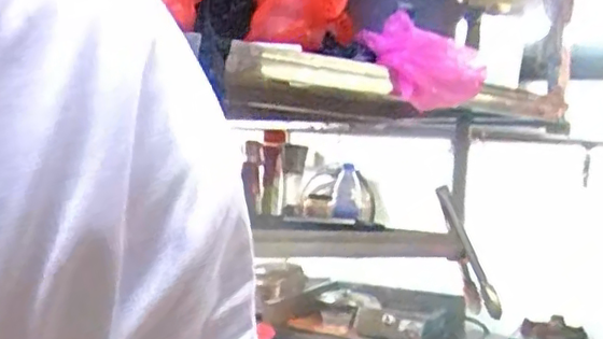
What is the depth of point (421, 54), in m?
1.175
